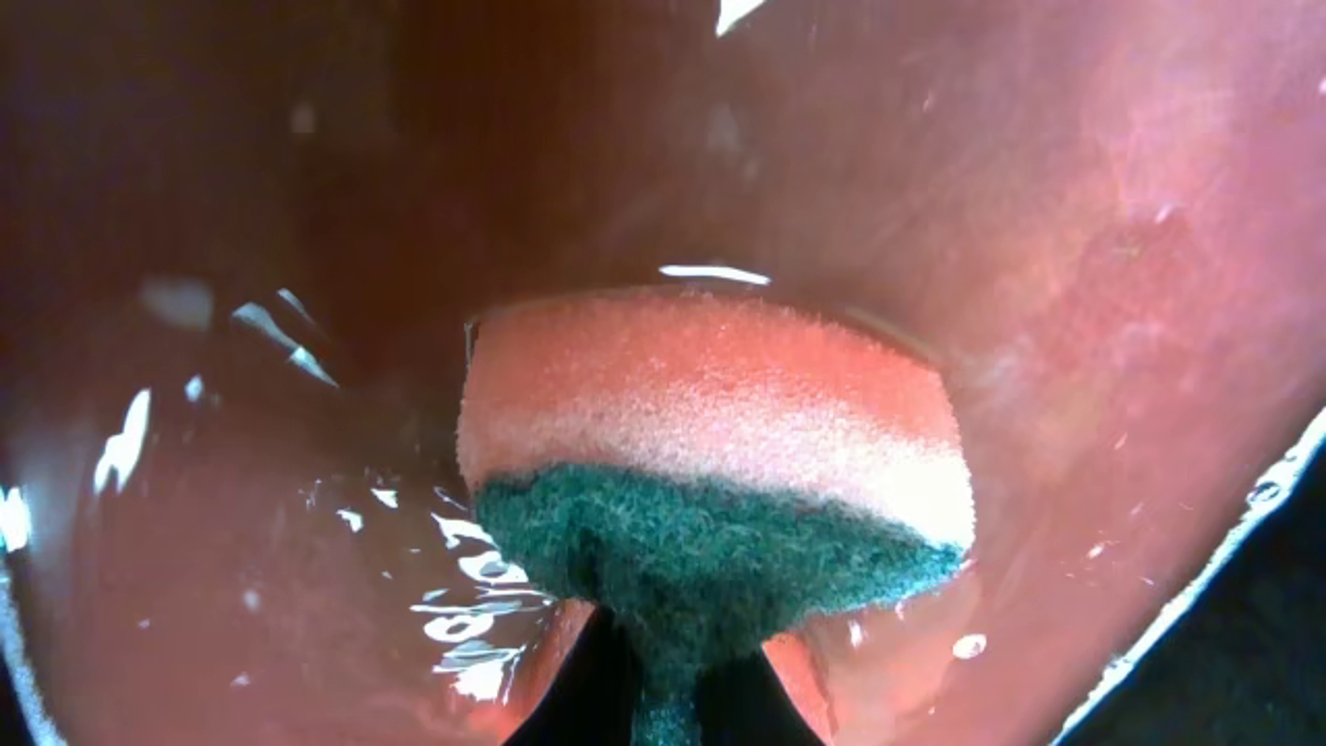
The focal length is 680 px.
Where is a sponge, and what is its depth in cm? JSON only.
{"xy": [711, 452], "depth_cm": 6.7}
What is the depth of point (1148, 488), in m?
0.103
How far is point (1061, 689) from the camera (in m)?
0.128
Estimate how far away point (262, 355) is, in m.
0.074
